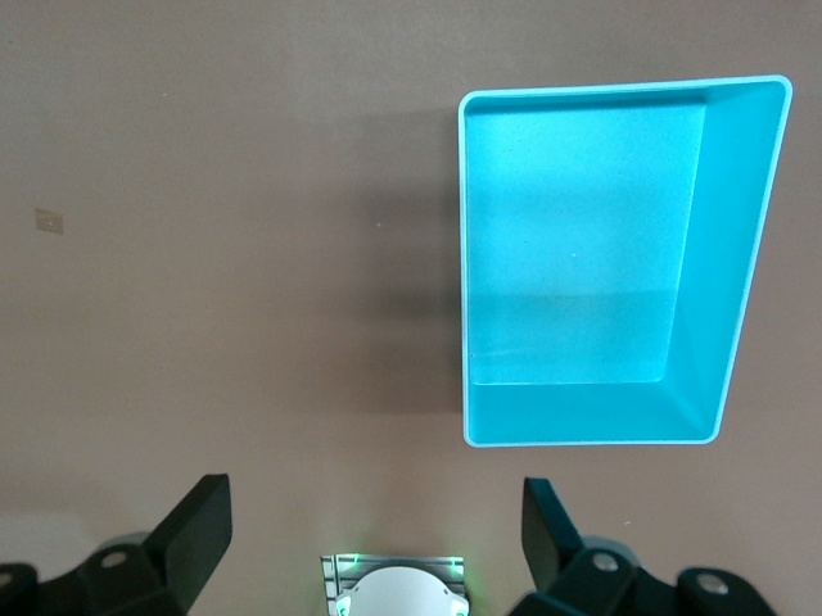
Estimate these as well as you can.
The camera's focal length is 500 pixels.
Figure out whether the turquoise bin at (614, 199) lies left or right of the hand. right
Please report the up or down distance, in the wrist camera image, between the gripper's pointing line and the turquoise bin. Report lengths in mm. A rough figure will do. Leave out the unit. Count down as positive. -130
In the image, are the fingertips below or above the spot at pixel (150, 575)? above
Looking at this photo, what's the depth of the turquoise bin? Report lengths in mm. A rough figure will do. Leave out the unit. 489
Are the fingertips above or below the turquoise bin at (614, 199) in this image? below
